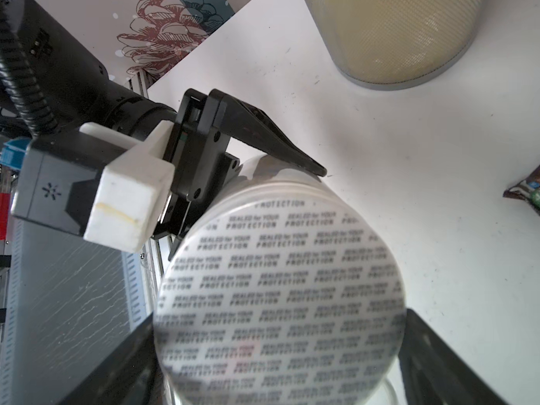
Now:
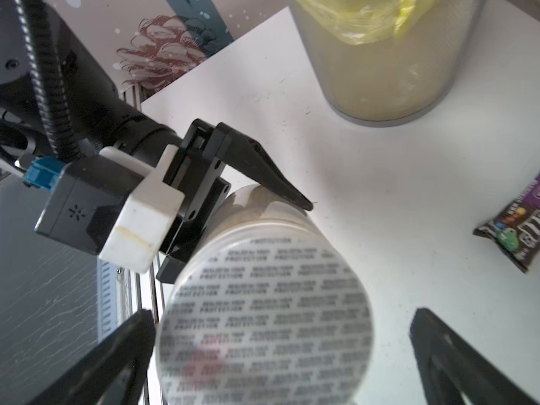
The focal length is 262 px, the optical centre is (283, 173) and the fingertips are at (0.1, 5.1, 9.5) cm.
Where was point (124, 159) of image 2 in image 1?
[106, 134]
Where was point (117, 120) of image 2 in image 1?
[111, 103]
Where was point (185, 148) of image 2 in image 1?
[180, 122]
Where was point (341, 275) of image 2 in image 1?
[366, 244]
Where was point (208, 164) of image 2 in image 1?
[206, 137]
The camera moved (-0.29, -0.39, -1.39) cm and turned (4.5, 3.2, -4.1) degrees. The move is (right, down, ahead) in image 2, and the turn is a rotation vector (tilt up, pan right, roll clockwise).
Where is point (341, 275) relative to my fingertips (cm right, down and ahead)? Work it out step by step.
Match in image 1: (366, 244)
Lens distortion: small
Corrected for the turn = (366, 244) rotated by (-4.5, -3.2, 4.1) degrees = (346, 271)
Parallax in x = 346 - 341 = 5 px, too small to triangulate
Estimated depth ≈ 10.1 cm
Right of the camera ≈ 2.2 cm
Down from the camera ≈ 3.7 cm
Offset = (right, down, depth) - fingertips = (2.2, 3.7, 10.1) - (0.1, 5.1, 9.5) = (2.1, -1.4, 0.6) cm
Is that point where the fingertips would close? maybe
